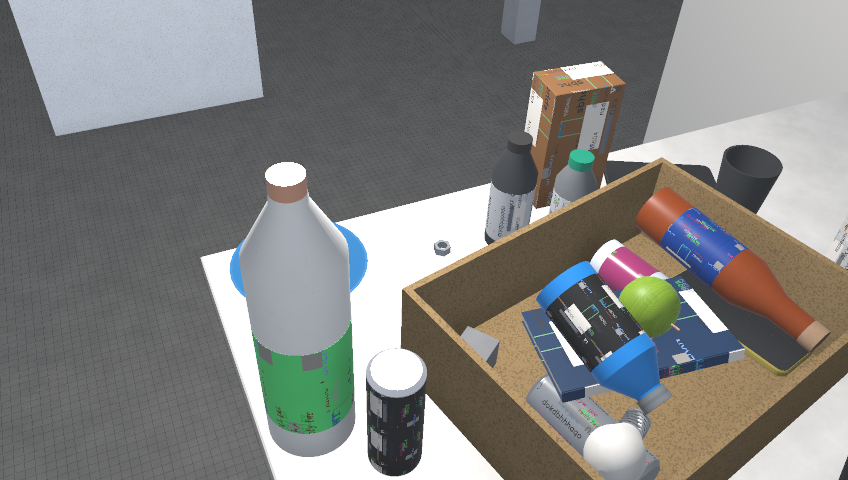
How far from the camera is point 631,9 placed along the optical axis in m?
3.08

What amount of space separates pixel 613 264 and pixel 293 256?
17.73 inches

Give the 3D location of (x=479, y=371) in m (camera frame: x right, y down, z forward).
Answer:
(0.050, 0.119, 0.661)

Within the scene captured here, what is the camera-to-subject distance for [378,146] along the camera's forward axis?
7.393 feet

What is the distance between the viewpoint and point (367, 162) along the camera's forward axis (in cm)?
218.9

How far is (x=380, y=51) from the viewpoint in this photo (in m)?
2.71

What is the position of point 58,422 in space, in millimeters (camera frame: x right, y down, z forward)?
(-740, 369, 1481)

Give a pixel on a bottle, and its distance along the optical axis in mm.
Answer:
(725, 265), 792 mm

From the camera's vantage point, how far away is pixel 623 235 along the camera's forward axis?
0.95 meters

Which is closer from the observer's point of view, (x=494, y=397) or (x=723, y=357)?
(x=494, y=397)

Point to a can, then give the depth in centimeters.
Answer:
[395, 410], 62.8 centimeters

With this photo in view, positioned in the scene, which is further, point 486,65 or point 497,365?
point 486,65

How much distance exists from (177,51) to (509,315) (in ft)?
5.67

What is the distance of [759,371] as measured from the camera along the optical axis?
0.81 m

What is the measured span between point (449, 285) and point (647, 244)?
0.34 meters

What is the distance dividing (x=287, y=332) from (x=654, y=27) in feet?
9.01

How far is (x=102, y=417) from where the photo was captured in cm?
149.4

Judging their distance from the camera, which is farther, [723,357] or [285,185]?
[723,357]

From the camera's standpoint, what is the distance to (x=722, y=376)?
0.81 meters
